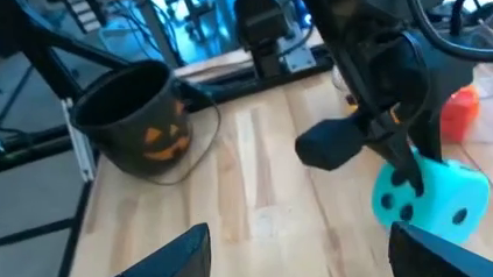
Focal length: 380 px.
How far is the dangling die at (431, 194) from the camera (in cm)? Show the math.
Actual size ~ 11.2 cm
Edge pixels: (374, 183), (488, 206)
Apparent size = sqrt((488 - 374)**2 + (206 - 183)**2) = 116 px
Depth = focal length * actual size / apparent size = 380 * 11.2 / 116 = 36.7 cm
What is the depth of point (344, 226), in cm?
48.6
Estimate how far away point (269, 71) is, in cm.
72.1
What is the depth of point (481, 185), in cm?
35.5
